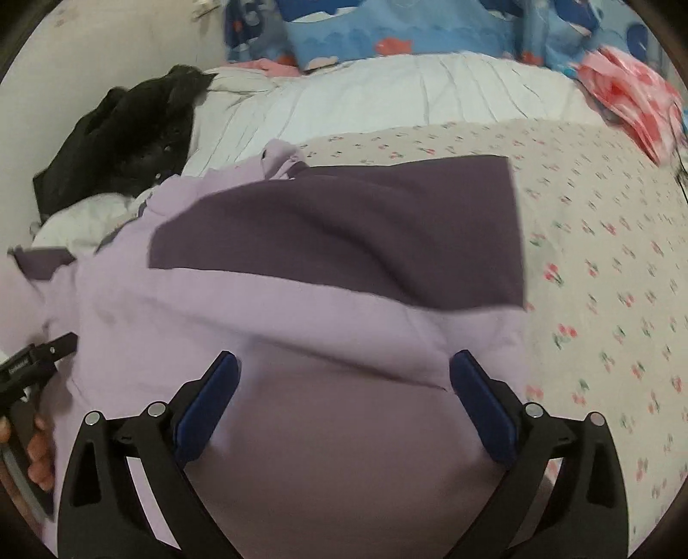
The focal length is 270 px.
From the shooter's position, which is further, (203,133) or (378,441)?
(203,133)

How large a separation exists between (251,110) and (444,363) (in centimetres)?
58.9

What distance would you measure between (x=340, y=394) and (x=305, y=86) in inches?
22.94

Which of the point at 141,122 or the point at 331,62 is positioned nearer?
the point at 141,122

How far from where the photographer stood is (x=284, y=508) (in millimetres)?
74

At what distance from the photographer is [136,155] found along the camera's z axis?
0.40 meters

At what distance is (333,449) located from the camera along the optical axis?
91mm

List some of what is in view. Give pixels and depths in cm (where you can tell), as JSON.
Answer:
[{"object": "black jacket", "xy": [129, 129]}, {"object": "large dark purple panel", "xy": [344, 232]}, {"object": "floral sheet", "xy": [602, 267]}, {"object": "pink patterned bag", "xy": [637, 99]}, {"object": "white striped quilt", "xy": [387, 99], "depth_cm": 35.2}]

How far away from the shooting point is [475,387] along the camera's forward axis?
83mm

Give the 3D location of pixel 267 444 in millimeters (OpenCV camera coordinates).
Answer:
(-30, 66, 92)

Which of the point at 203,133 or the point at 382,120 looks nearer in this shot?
the point at 382,120

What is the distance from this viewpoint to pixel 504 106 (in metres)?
0.29

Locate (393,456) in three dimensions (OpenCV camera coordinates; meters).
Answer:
(0.020, 0.067, 0.086)

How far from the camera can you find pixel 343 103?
0.38m

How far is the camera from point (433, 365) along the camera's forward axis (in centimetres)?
10.9

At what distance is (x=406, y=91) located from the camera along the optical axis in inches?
13.71

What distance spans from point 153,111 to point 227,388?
63.0cm

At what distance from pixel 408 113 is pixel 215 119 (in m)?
0.45
